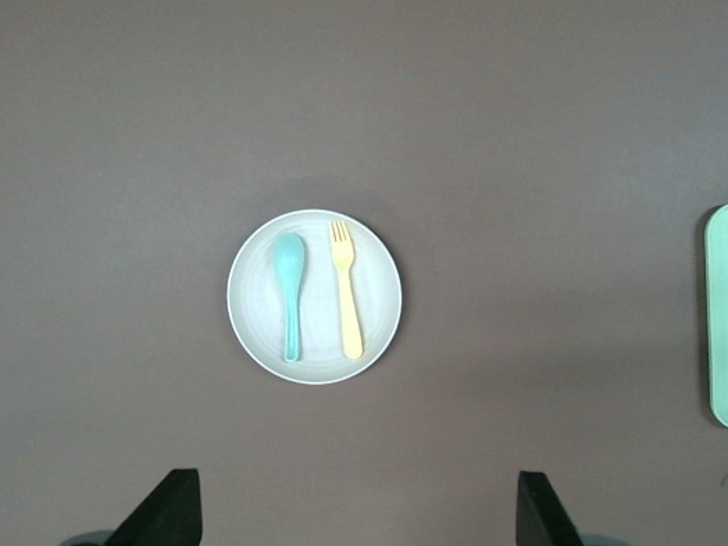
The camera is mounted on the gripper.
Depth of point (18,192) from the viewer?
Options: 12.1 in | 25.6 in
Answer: 25.6 in
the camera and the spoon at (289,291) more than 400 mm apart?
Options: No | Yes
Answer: Yes
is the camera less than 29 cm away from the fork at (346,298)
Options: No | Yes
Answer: No
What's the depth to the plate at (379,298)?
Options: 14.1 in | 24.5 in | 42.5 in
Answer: 24.5 in
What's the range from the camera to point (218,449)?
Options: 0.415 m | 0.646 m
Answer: 0.646 m
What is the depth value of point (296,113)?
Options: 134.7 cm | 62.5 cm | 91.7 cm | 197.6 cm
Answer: 62.5 cm
